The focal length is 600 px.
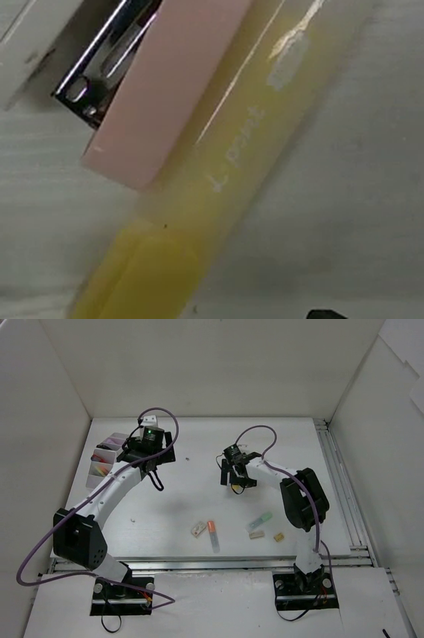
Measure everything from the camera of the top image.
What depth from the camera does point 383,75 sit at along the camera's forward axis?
14.7 cm

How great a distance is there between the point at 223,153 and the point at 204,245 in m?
0.022

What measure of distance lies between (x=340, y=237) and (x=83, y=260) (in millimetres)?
65

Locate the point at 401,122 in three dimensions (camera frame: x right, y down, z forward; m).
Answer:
(0.044, -0.008, 0.150)

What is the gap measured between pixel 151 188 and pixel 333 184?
1.79 inches

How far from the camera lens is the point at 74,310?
0.498 feet

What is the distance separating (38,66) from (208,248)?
0.055m

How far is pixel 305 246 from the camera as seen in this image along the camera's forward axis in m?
0.155

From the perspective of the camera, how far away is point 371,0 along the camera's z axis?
0.460 feet

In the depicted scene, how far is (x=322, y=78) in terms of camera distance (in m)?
0.138

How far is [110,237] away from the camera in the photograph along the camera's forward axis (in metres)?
0.148

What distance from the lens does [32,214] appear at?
0.145 metres

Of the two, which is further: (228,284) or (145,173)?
(228,284)

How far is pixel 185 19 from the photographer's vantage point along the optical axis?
117 millimetres

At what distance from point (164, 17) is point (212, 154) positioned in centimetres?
3.2

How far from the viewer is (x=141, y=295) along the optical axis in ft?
0.449

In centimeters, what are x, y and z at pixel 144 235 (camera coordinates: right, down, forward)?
(-1.6, 1.7, 13.6)

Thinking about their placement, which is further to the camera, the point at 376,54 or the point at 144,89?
the point at 376,54

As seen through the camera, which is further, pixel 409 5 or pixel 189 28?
pixel 409 5

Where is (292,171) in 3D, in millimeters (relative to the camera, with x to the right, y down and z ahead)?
(19, 3, 150)

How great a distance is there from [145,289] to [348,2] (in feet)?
0.250
